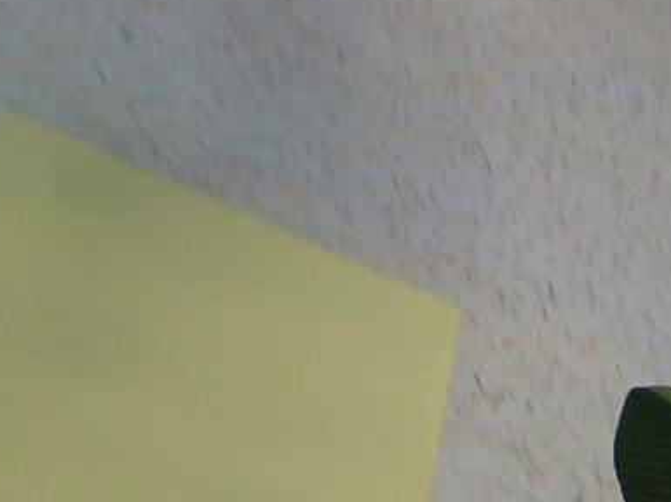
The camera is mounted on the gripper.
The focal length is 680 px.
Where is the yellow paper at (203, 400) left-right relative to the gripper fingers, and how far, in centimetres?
2.9 cm to the left
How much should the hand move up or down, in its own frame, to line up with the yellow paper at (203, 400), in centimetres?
10.3 cm down
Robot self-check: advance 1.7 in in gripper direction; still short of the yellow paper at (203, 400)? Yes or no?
yes
